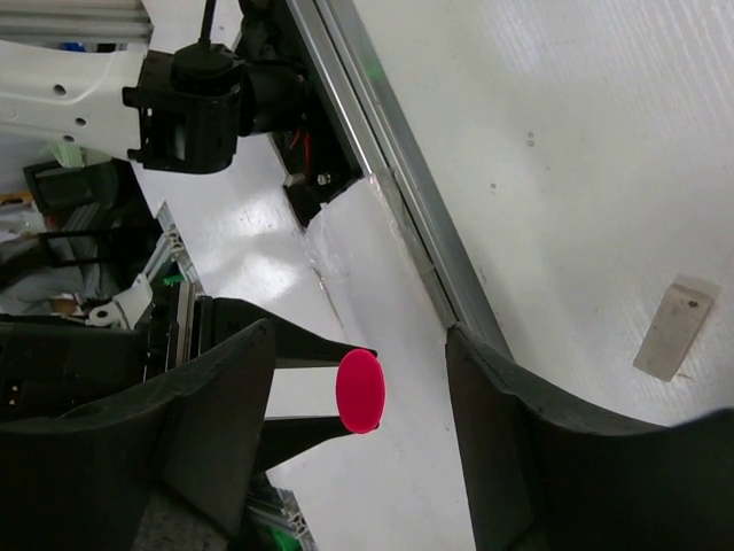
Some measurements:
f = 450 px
(1) Pixel <478, 409> is how far from pixel <366, 341>? (Unit: mm)
Solution: 364
(2) How far is pixel <366, 341> from me, looking through this camera? (Unit: mm)
Solution: 463
(3) How far does pixel <680, 256> lie from the point of view of this shot? (Unit: mm)
Solution: 236
